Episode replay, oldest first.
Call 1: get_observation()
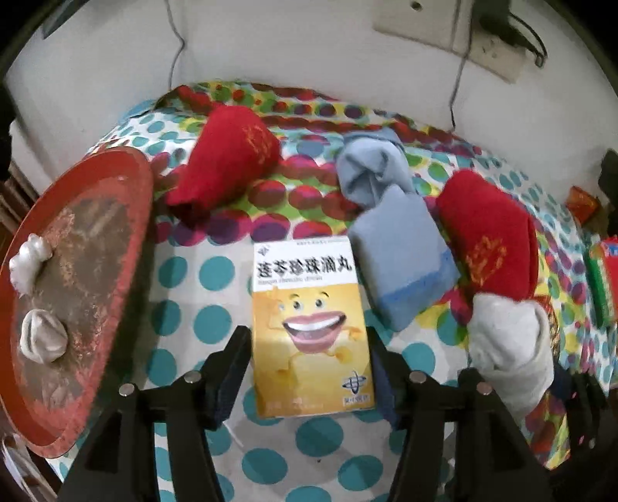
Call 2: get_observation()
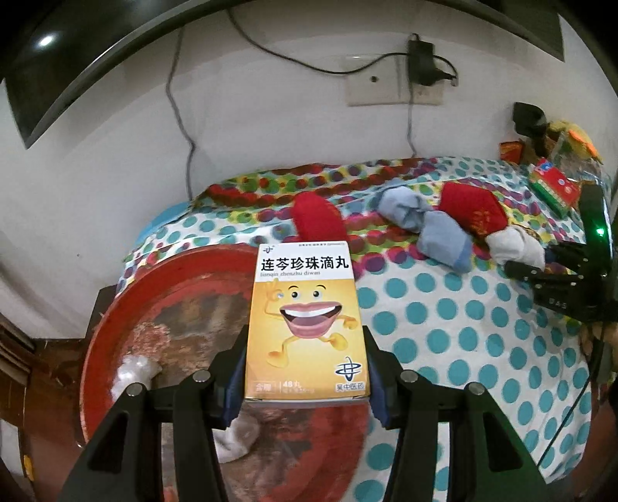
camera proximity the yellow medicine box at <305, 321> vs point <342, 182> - the yellow medicine box at <305, 321>
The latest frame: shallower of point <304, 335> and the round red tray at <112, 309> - point <304, 335>
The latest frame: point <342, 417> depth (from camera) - 16 cm
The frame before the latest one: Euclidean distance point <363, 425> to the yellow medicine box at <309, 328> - 6 cm
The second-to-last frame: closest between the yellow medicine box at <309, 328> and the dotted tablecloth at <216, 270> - the yellow medicine box
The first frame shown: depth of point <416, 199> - 12 cm
